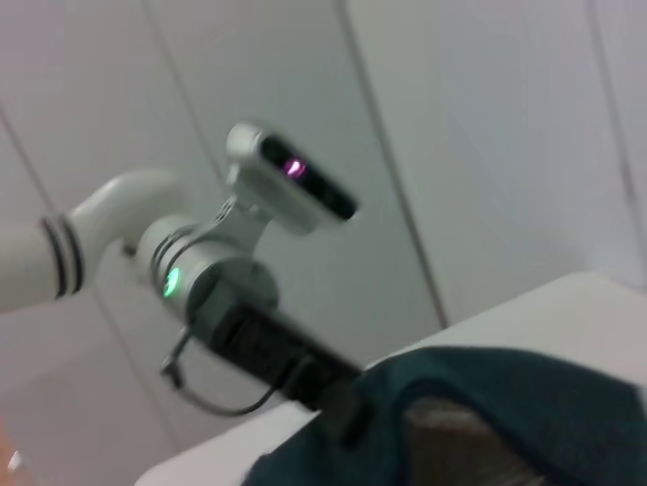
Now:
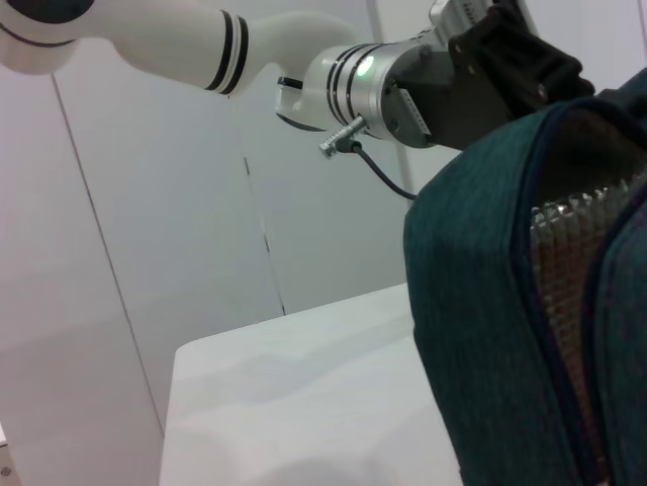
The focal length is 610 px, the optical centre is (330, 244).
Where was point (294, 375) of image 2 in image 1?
out of view
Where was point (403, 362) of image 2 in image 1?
out of view
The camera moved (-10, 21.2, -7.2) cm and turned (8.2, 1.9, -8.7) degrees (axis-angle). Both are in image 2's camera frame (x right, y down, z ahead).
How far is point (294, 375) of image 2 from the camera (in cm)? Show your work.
In image 1: out of view, so can't triangulate
Estimated depth: about 55.1 cm
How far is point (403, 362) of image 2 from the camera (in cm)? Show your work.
In image 1: out of view, so can't triangulate
Estimated depth: about 52.8 cm
